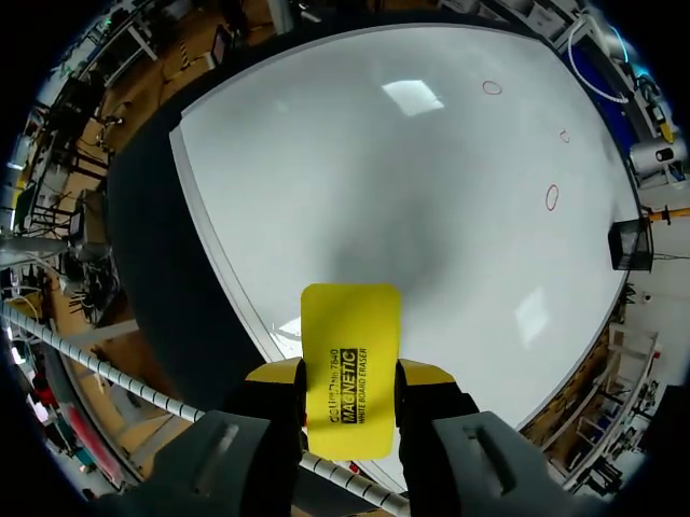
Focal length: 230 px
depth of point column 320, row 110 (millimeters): 180
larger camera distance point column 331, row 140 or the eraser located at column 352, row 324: point column 331, row 140
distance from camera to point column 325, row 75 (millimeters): 180
